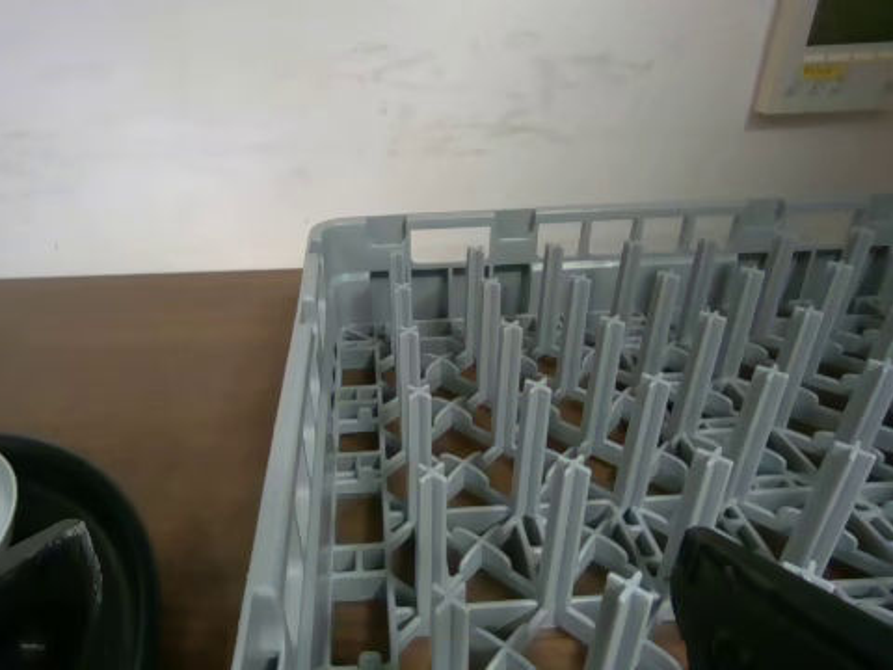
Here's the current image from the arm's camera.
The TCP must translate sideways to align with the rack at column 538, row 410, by 0.069 m right.
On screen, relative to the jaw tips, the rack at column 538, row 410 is higher.
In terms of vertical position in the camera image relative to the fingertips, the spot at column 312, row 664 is further down.
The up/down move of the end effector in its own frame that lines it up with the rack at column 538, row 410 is 0.072 m down.
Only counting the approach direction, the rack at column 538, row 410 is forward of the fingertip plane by 0.159 m.
